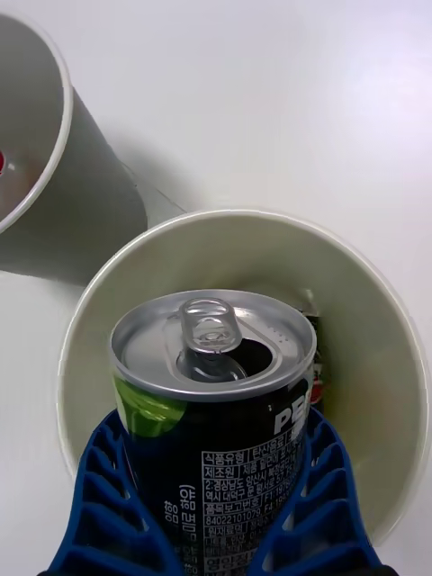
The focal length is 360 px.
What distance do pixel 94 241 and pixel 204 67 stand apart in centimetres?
31.3

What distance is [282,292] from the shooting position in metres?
0.32

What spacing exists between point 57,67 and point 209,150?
23.4 cm

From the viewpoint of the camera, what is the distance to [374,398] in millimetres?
237

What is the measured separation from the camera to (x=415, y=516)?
1.183 feet

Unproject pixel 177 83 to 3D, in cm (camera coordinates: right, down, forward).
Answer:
(-4.8, -28.8, 48.6)

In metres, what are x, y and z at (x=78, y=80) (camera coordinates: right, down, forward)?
(-0.198, -0.313, 0.520)

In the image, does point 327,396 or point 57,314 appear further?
point 57,314

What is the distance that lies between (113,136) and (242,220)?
1.166ft

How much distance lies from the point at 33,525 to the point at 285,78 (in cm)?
64.2

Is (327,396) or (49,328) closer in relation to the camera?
(327,396)

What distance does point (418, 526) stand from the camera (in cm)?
35.8

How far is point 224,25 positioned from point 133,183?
263 millimetres

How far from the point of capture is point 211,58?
0.49 m

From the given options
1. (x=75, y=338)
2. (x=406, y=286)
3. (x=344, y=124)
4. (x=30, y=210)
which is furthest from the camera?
(x=344, y=124)

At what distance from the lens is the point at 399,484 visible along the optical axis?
7.08 inches

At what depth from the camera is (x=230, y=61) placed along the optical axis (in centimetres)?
48.2

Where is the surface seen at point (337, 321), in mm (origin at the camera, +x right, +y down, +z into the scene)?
(99, 25, 281)

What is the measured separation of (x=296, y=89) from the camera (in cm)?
46.2

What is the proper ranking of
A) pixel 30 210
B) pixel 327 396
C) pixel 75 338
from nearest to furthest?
pixel 75 338 → pixel 30 210 → pixel 327 396

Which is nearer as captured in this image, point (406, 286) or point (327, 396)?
point (327, 396)

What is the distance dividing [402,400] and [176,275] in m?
0.17

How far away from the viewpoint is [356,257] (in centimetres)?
19.4
